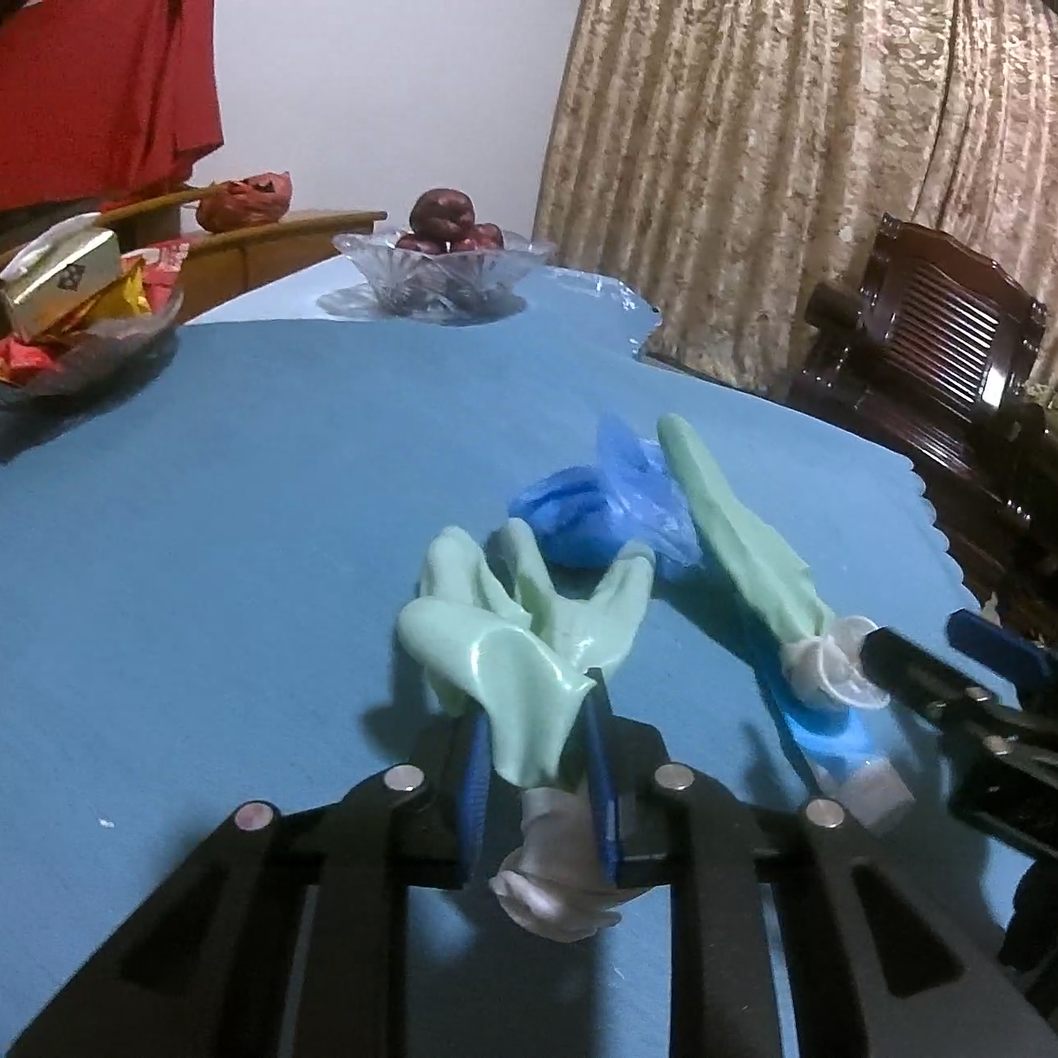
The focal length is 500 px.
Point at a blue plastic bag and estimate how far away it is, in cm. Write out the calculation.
Pixel: (583, 512)
Edge pixels: (568, 567), (669, 475)
Apparent span = √((669 − 568)² + (567 − 475)²) = 137 px
Real span ≈ 6.1 cm
Distance = focal length × real span / apparent span = 500 × 6.1 / 137 = 22.3 cm
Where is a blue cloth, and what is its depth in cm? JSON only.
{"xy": [140, 622], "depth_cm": 17.0}
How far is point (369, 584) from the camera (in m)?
0.211
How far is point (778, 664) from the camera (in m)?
0.199
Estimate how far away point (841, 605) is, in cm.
24.2
